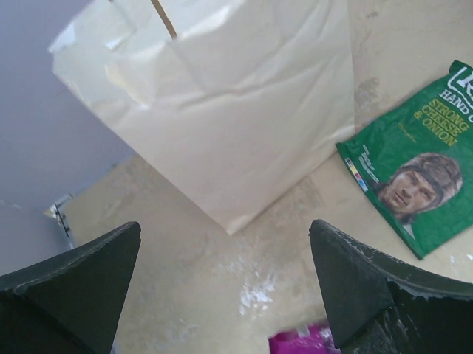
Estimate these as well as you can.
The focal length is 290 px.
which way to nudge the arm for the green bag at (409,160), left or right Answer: The answer is right.
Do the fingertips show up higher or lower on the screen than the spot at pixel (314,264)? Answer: In the picture, the fingertips appear higher than the spot at pixel (314,264).
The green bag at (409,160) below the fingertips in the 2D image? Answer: No.
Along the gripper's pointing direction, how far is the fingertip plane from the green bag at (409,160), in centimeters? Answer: Close to 22.4cm.
